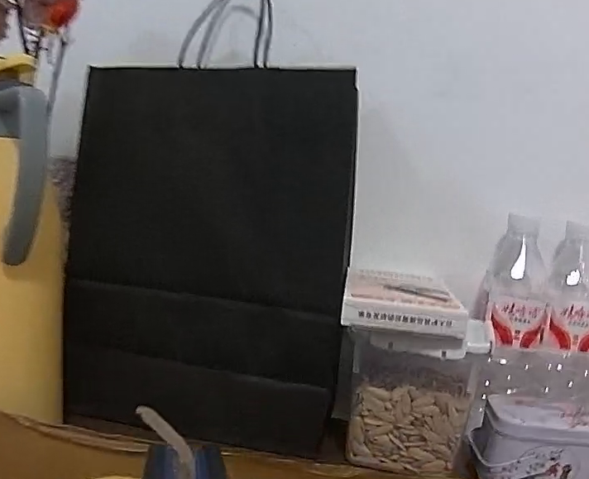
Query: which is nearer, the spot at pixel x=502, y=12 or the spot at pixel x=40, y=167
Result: spot at pixel x=40, y=167
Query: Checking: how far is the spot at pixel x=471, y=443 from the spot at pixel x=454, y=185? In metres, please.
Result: 0.243
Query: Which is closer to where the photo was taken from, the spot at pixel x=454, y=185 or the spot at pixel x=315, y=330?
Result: spot at pixel x=315, y=330
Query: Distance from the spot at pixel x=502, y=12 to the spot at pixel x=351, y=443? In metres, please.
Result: 0.441
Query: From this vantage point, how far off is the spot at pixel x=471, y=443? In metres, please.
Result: 0.510
